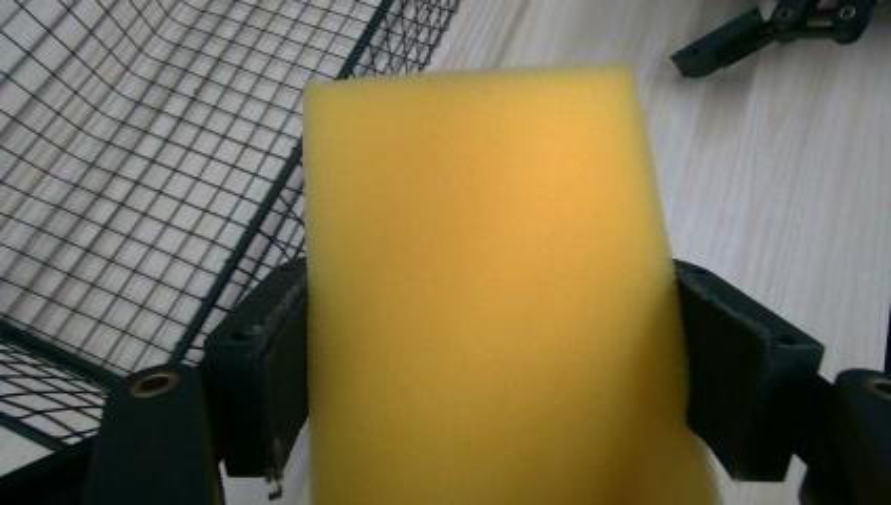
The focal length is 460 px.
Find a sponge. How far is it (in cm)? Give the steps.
Pixel: (499, 367)
Edge pixels: (308, 294), (674, 285)
Apparent span = sqrt((674 - 308)^2 + (294 - 285)^2) = 366 px
Physical span: about 6.7 cm
Distance from the camera = focal length * physical span / apparent span = 460 * 6.7 / 366 = 8.4 cm
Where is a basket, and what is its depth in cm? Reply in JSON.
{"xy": [152, 85], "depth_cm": 24.0}
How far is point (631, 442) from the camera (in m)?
0.08
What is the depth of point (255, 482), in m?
0.18
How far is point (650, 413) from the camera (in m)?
0.08
